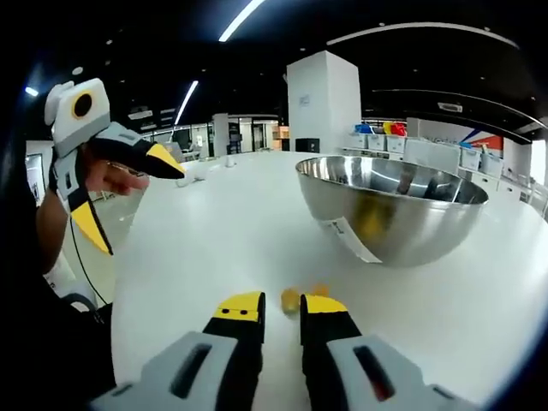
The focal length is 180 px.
Judging by eye, the spot at column 396, row 250 is 9.3 centimetres from the camera.
The spot at column 331, row 282 and the spot at column 369, row 239 differ in depth, and the closer of them is the spot at column 369, row 239.
How much farther the spot at column 165, row 258 is than the spot at column 384, row 237 from the camera: 8.5 centimetres.
Of the spot at column 300, row 154 and the spot at column 407, row 226, the one in front from the camera's view is the spot at column 407, row 226.
The real-world distance between the spot at column 300, row 154 and the spot at column 369, row 239 is approximately 126.3 centimetres.
The distance of the spot at column 407, row 226 from the spot at column 165, row 258 is about 23.4 centimetres.
Straight-line distance, the spot at column 396, row 250 to the spot at column 331, row 282: 7.0 centimetres.
